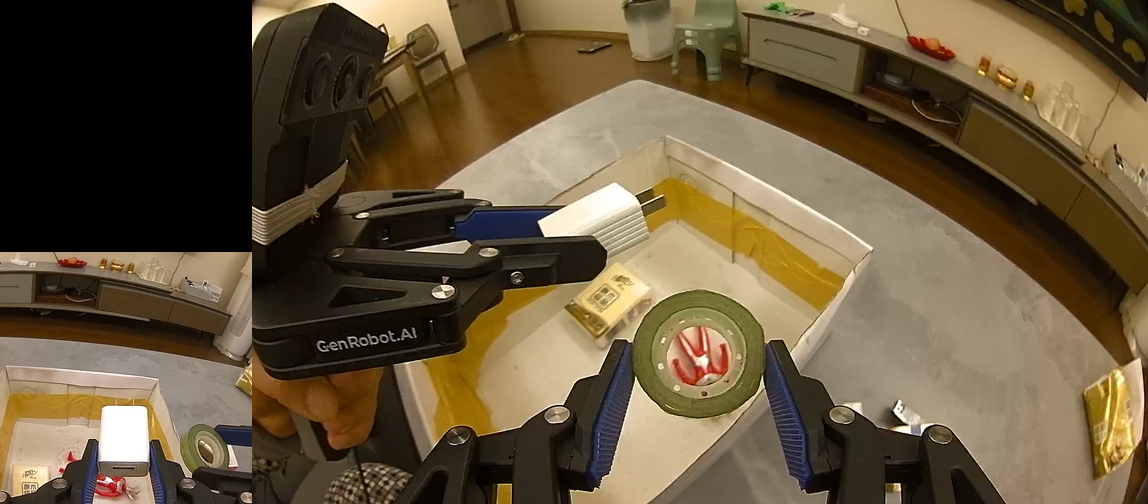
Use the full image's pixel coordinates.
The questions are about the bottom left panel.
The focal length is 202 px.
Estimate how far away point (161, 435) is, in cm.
27.3
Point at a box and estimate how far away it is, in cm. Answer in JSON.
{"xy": [84, 375], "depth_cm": 26.7}
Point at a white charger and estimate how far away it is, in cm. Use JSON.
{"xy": [124, 439], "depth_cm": 11.4}
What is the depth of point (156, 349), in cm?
151.8
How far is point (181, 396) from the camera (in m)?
0.47
